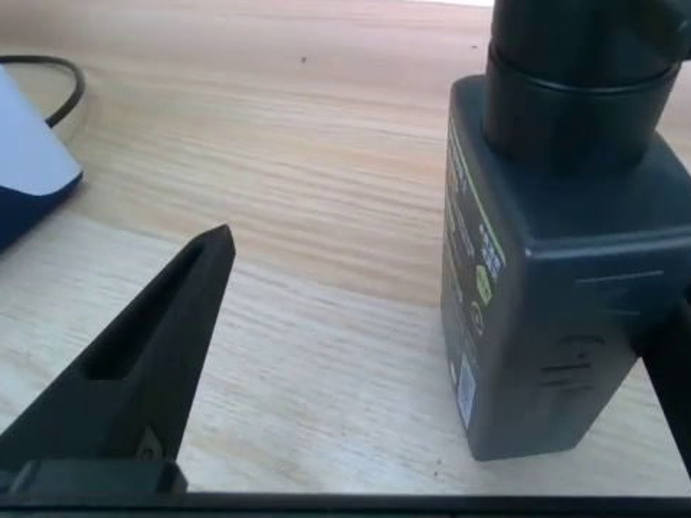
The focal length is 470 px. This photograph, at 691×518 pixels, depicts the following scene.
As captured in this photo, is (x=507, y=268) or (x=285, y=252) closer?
(x=507, y=268)

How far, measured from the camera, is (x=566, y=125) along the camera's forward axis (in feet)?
0.229

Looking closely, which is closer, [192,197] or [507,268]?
[507,268]

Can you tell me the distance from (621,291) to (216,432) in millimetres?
141

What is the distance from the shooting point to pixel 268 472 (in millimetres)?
157

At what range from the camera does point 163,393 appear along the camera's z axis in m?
0.084

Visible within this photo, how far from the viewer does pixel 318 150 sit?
274 millimetres

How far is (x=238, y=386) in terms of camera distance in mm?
179

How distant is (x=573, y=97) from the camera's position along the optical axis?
0.066 metres

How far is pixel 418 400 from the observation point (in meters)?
0.167

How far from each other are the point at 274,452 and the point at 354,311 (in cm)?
6.2

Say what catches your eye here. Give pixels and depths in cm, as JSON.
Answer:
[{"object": "black bottle", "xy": [576, 301], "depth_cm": 7.8}]

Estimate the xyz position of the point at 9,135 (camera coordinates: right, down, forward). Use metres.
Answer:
(-0.153, -0.056, 0.226)

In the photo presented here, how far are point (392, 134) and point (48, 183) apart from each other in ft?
0.599

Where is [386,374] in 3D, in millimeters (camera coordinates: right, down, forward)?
(15, 43, 175)

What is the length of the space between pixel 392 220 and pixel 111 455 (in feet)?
0.578

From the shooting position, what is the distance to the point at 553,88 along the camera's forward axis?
6.7 centimetres
